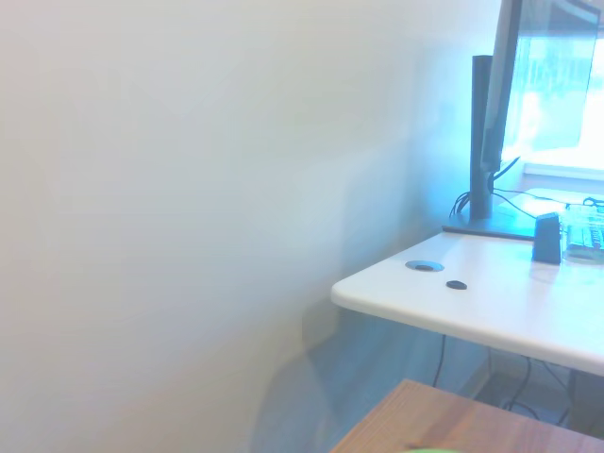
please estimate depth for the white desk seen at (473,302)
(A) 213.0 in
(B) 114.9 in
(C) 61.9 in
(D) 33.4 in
D

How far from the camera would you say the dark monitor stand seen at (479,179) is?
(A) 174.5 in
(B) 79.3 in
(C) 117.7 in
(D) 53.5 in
D

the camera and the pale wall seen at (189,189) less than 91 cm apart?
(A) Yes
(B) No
A

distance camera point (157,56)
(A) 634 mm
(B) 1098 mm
A

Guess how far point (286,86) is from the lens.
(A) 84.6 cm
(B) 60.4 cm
A

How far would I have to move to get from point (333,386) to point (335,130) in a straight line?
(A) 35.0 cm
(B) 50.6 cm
B

